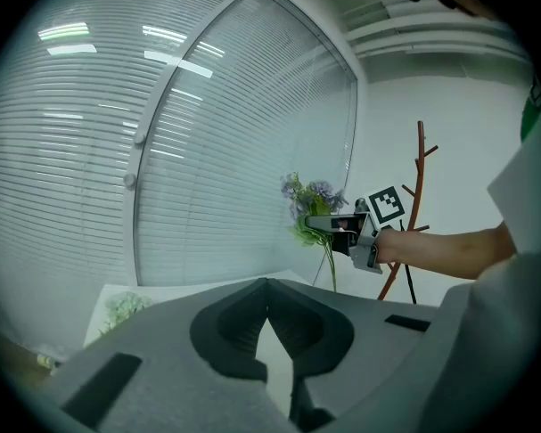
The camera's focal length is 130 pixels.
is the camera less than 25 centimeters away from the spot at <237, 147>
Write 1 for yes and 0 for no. 0
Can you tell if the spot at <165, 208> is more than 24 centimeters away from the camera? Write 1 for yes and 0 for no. 1
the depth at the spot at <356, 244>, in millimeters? around 226 millimeters
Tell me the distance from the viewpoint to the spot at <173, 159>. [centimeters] around 30.5 centimeters
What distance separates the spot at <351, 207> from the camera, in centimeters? around 89.2 centimeters
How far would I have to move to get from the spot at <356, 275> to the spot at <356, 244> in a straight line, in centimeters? around 83.1 centimeters
